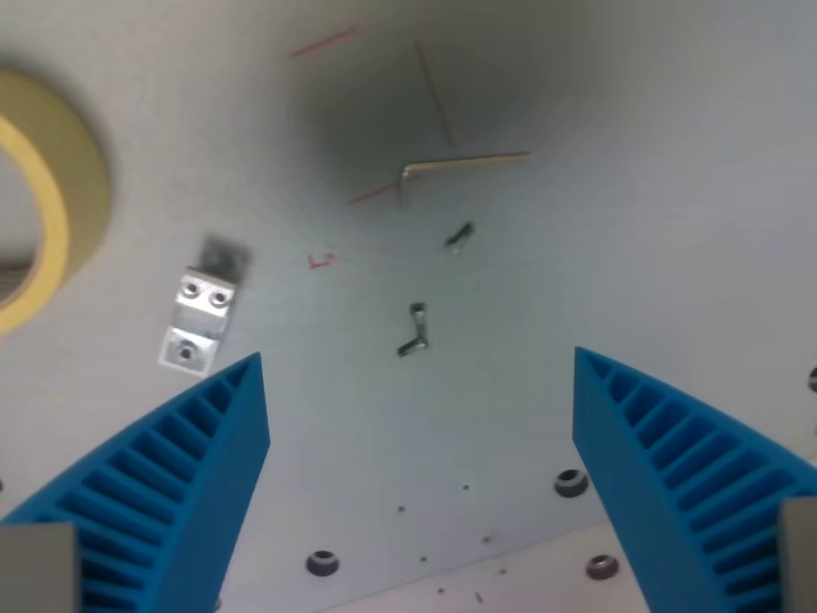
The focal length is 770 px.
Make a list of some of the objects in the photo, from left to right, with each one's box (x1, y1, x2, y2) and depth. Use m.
- yellow masking tape roll: [0, 70, 111, 335]; 0.293 m
- silver metal bracket: [158, 268, 236, 377]; 0.324 m
- small metal screw: [209, 291, 229, 308]; 0.326 m
- silver metal bracket: [397, 303, 429, 358]; 0.368 m

